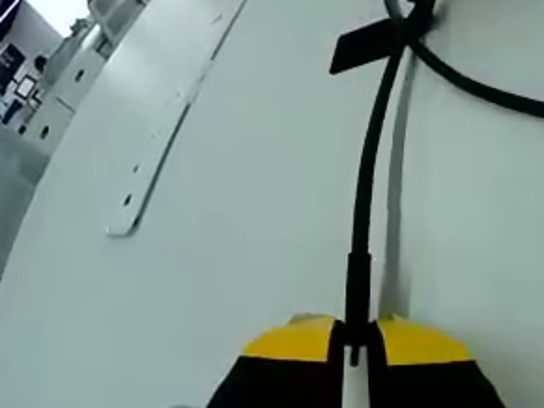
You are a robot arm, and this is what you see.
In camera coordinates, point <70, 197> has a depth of 19.3 inches.
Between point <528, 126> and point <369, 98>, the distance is 3.2 inches.
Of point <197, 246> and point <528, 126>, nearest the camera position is point <528, 126>.
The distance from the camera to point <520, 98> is 4.6 inches.
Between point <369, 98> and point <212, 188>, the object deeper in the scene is point <212, 188>.
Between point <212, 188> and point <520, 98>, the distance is 7.1 inches.
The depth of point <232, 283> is 7.5 inches.
